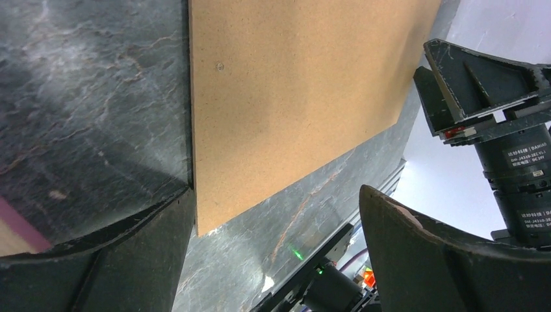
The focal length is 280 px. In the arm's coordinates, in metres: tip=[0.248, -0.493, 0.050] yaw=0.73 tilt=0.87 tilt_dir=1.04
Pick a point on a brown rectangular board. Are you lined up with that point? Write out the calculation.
Brown rectangular board: at (305, 63)
Spot straight below the gripper: (237, 168)
Offset right in the picture ≈ 0.061 m
Offset up in the picture ≈ 0.046 m
Picture right, in the arm's axes = (cos(yaw), sin(yaw)) = (cos(0.73), sin(0.73)) = (0.745, 0.667)
Picture up, in the arm's axes = (-sin(yaw), cos(yaw)) = (-0.667, 0.745)
Move = offset right * picture right + offset up * picture up = 0.061 * (0.745, 0.667) + 0.046 * (-0.667, 0.745) = (0.015, 0.075) m
Goal = tip + move = (0.248, -0.493) + (0.015, 0.075) = (0.263, -0.418) m
Length of the move = sqrt(0.015^2 + 0.075^2) = 0.076 m
Lined up (within 0.02 m)? 0.076 >= 0.02, so no
